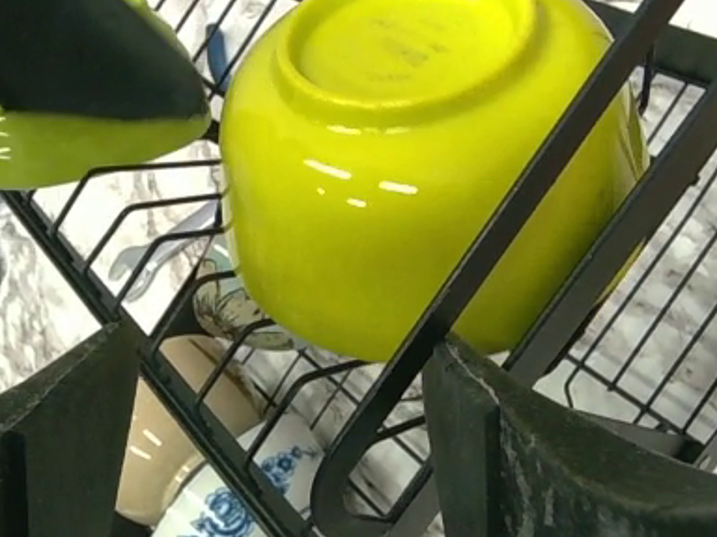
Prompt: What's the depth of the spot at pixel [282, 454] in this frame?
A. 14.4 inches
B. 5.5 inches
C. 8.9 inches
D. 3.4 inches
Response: A.

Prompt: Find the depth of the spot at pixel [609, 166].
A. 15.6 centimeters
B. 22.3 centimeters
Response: A.

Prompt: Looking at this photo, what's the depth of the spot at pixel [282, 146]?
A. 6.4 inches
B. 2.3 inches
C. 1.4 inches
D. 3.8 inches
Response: A.

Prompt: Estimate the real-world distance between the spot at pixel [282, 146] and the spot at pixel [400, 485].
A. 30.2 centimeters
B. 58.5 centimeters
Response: A.

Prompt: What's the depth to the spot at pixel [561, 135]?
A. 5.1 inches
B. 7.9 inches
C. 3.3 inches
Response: A.

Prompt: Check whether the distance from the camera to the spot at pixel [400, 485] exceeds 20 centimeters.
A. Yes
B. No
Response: A.

